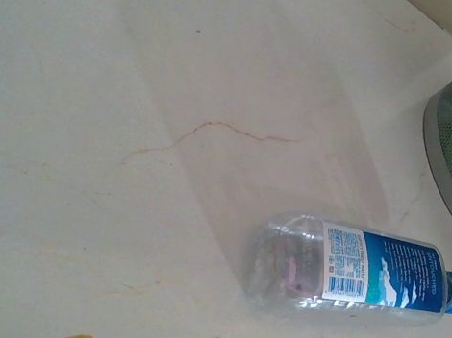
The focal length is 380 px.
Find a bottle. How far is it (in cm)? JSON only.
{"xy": [312, 264], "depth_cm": 19.2}
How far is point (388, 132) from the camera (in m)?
0.353
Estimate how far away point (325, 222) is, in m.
0.205
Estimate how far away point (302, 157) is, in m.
0.277
